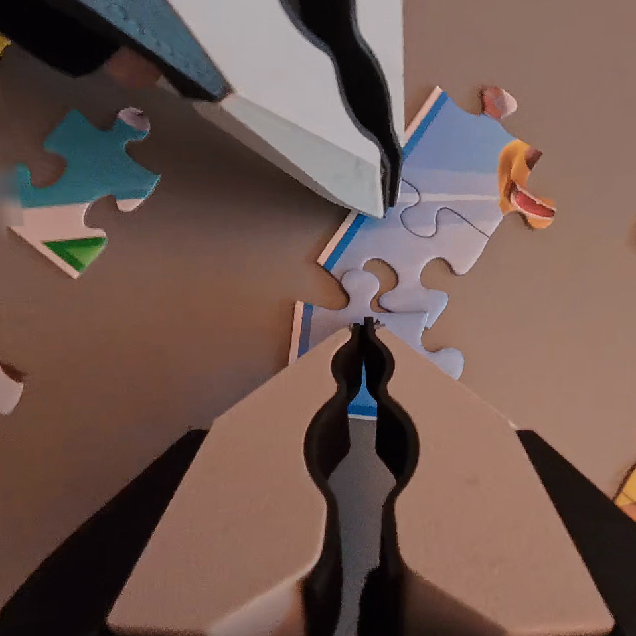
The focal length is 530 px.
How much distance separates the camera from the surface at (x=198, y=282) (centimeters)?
16.1 cm
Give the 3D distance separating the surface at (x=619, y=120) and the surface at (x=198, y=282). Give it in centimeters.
13.9 cm
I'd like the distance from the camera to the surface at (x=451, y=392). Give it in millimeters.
102 mm
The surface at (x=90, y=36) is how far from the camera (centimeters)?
11.2 cm
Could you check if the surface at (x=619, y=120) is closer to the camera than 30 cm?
yes
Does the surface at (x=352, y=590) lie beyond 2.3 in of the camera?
yes
